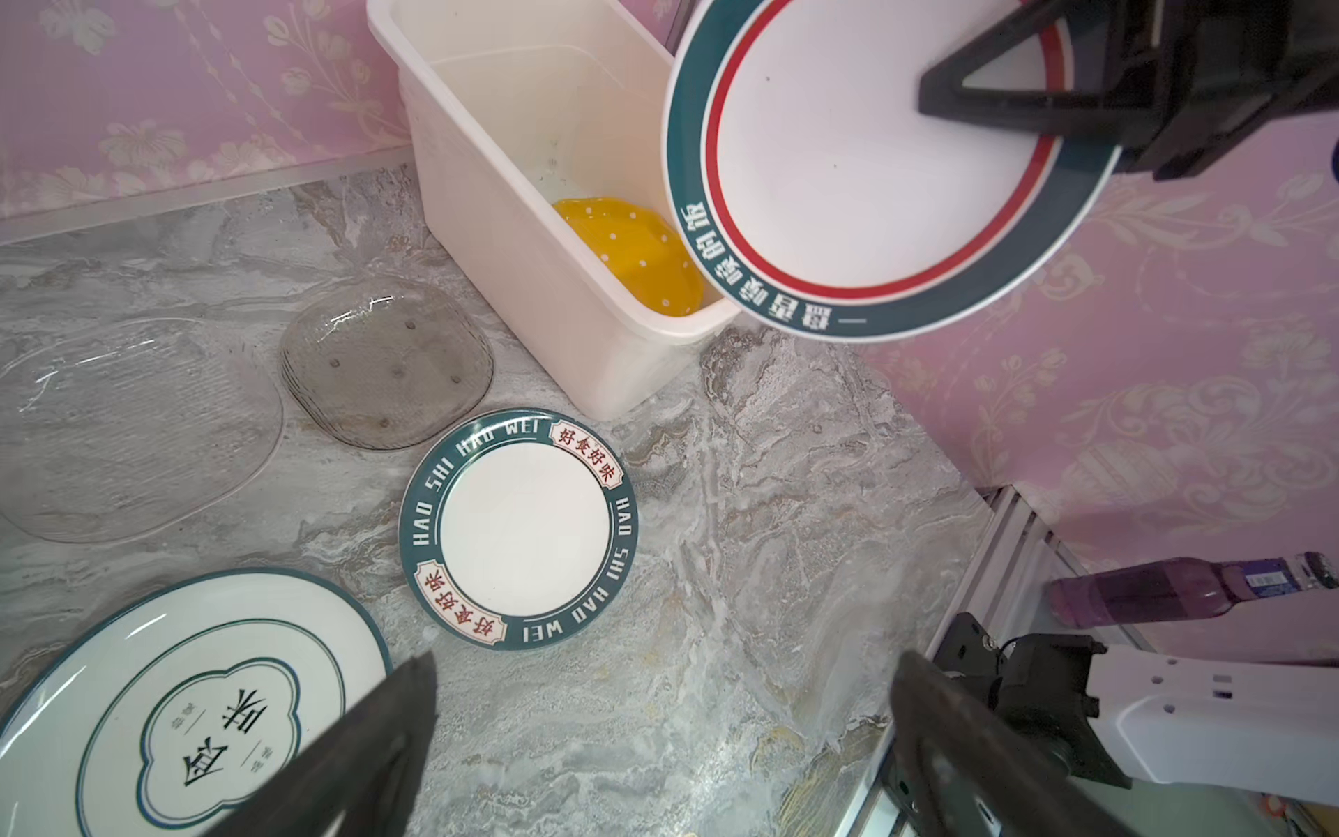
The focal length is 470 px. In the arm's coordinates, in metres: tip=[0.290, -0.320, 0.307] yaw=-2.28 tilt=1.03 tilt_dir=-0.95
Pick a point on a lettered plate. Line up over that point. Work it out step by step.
Lettered plate: pixel (518, 529)
Where the gripper would land: (510, 691)
Gap right in the image ≈ -0.011 m
Gap up in the image ≈ 0.107 m
Image right, in the arm's axes = (cos(yaw), sin(yaw)) = (cos(-2.28), sin(-2.28)) = (-0.651, -0.759)
Image up, in the arm's axes = (-sin(yaw), cos(yaw)) = (0.759, -0.651)
Move = gap right × image right + gap up × image up = -0.011 × (-0.651, -0.759) + 0.107 × (0.759, -0.651) = (0.088, -0.061) m
Target = tip + move = (0.290, -0.320) + (0.088, -0.061) = (0.378, -0.381) m
Length of the move = √(0.088² + (-0.061)²) = 0.107 m
Lined up to begin with (within 0.02 m)? 0.107 ≥ 0.02, so no
